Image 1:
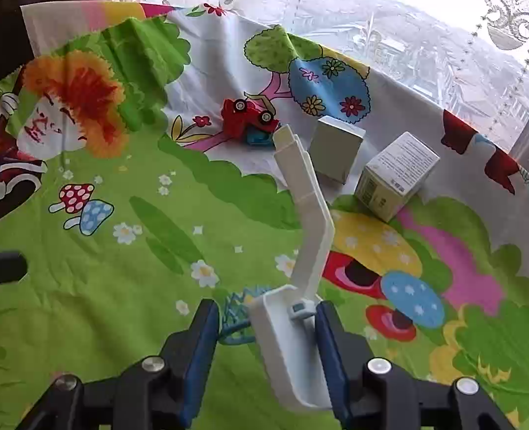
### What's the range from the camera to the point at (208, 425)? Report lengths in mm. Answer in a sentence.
I'd say 122 mm.

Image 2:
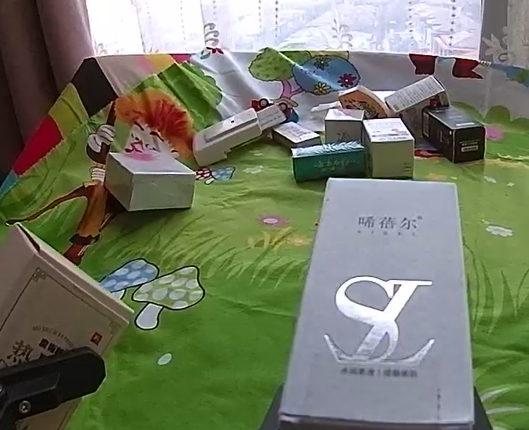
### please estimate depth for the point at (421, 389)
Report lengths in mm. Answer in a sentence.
I'd estimate 83 mm.

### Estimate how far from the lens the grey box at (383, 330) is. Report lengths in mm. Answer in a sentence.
The grey box at (383, 330) sits about 97 mm away.

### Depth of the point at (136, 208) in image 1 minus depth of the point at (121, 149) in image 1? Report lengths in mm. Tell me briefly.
Just about -43 mm.

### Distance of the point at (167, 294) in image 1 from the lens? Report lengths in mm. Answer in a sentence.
Its depth is about 169 mm.

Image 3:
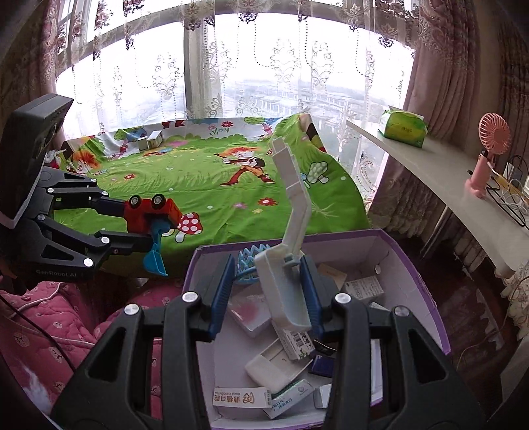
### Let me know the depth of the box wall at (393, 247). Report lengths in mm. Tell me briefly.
Roughly 281 mm from the viewpoint.

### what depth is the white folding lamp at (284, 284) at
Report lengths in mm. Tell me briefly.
Close to 90 mm.

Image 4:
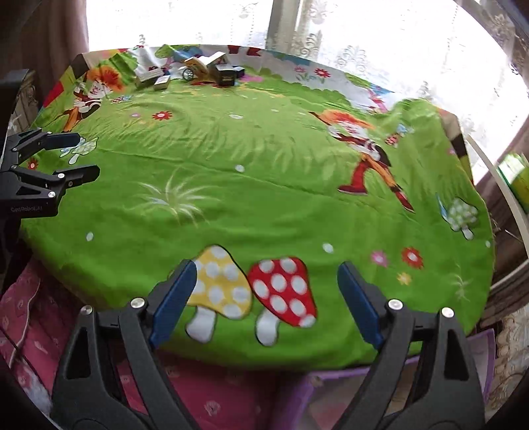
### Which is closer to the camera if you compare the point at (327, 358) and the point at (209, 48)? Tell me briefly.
Closer: the point at (327, 358)

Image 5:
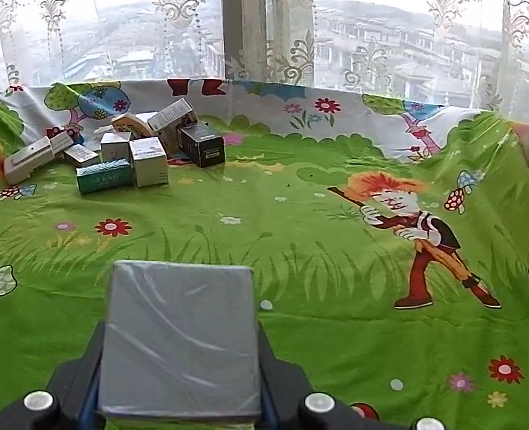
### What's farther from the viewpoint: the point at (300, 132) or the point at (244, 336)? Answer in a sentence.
It's the point at (300, 132).

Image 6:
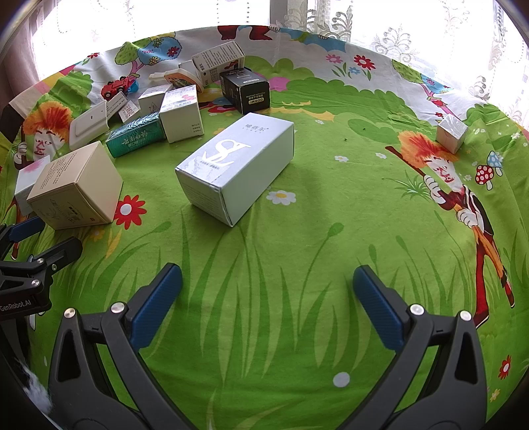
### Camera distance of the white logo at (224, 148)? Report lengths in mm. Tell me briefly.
About 127 mm.

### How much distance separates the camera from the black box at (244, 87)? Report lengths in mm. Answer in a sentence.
The camera is 203 mm from the black box at (244, 87).

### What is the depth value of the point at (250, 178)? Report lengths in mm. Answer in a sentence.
The depth is 125 mm.

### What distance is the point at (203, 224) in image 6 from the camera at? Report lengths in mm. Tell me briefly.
133 mm.

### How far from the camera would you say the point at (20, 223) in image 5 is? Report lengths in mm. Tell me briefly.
378 mm from the camera.

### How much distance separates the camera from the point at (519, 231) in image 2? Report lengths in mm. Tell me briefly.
309 mm, roughly.

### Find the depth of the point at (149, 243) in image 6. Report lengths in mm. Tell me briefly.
123 mm.

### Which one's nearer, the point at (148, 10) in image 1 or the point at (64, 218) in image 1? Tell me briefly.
Looks like the point at (64, 218) in image 1.

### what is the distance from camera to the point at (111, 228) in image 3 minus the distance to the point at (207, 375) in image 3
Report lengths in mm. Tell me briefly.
Around 115 mm deeper.

